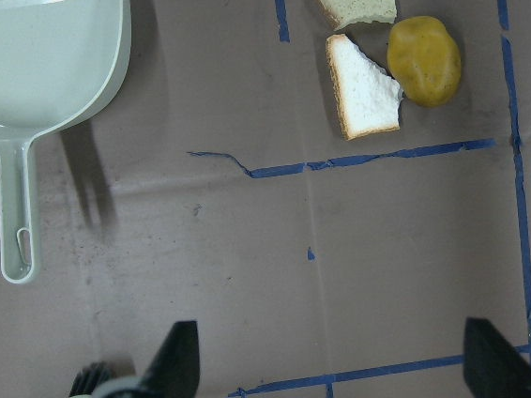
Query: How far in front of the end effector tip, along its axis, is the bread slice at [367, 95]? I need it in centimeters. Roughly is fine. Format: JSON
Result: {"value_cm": 31}
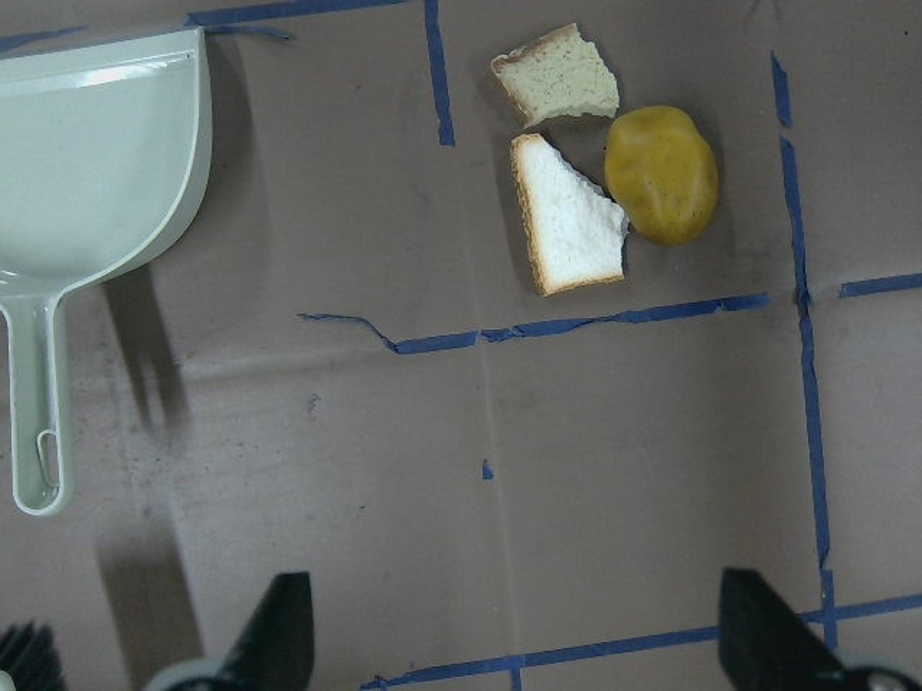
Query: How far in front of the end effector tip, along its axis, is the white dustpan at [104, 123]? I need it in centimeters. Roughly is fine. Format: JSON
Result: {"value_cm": 31}
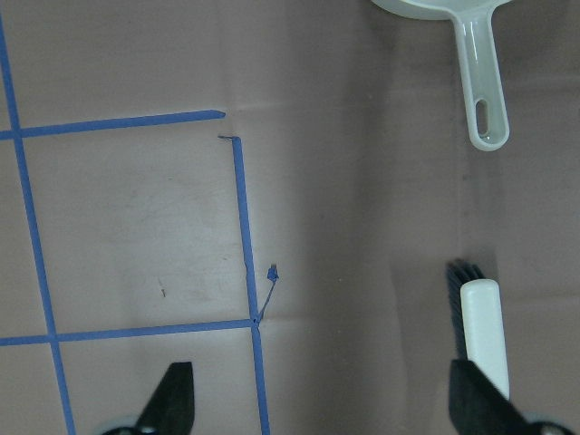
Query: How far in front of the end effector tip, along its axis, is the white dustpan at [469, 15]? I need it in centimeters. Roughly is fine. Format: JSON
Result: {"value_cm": 24}
